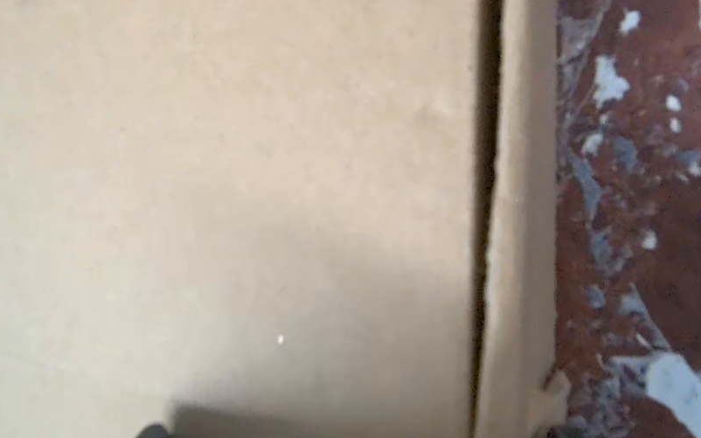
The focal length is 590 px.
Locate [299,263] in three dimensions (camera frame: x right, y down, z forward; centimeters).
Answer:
(-0.8, 0.6, 9.1)

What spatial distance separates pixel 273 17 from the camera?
8.9 cm

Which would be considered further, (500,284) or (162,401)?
(162,401)

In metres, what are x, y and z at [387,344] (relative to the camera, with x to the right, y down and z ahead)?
(0.005, 0.016, 0.087)

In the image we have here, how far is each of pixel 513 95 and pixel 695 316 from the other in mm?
63

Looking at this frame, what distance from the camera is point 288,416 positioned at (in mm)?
94

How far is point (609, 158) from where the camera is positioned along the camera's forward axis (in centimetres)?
11.7

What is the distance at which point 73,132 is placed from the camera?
108mm

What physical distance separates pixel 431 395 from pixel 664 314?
2.28 inches

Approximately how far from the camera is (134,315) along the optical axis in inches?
4.12

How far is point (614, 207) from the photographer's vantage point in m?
0.12

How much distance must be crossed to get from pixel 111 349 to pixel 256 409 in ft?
0.10

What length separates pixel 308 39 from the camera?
0.286 ft

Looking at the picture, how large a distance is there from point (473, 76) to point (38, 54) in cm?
8.4

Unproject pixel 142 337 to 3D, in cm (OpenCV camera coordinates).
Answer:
(-3.5, 1.8, 10.4)

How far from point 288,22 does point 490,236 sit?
42mm

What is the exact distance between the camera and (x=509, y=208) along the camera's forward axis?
0.08 meters

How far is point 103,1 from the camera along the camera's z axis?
103 millimetres

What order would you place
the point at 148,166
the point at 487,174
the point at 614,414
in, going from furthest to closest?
the point at 614,414 > the point at 148,166 > the point at 487,174

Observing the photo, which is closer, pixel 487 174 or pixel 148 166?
pixel 487 174

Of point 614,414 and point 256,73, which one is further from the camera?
point 614,414

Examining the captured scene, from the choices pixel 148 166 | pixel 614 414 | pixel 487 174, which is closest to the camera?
pixel 487 174
